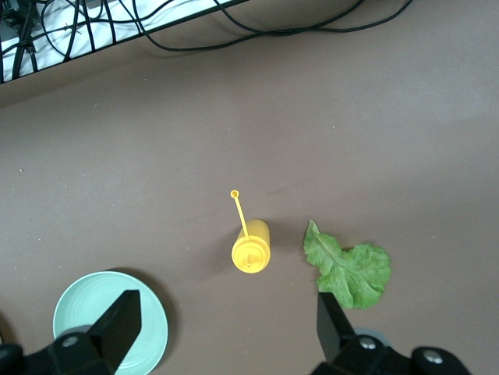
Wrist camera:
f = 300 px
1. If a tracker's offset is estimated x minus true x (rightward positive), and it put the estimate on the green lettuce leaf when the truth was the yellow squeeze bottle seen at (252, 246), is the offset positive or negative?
positive
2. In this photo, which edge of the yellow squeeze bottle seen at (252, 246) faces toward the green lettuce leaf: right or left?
right
